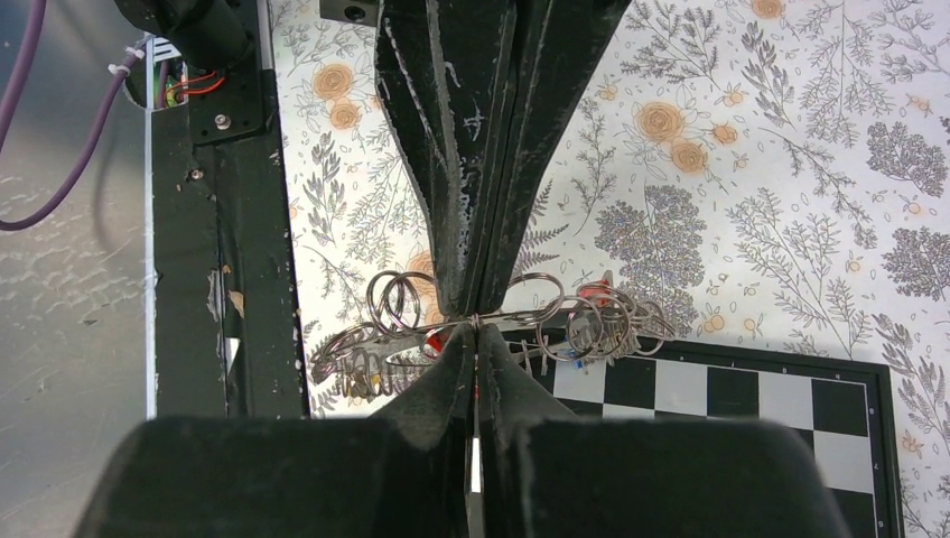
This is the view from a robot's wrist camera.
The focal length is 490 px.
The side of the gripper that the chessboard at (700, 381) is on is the right.
